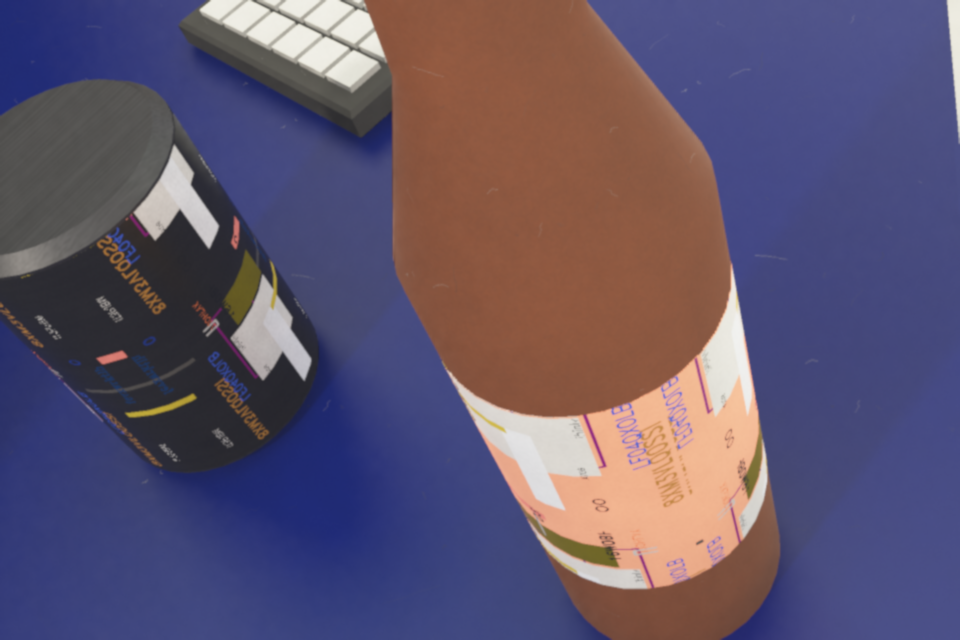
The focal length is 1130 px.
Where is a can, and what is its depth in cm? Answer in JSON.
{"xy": [145, 279], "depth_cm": 30.3}
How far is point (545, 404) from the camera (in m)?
0.202
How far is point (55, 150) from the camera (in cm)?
31.0
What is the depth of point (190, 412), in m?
0.342
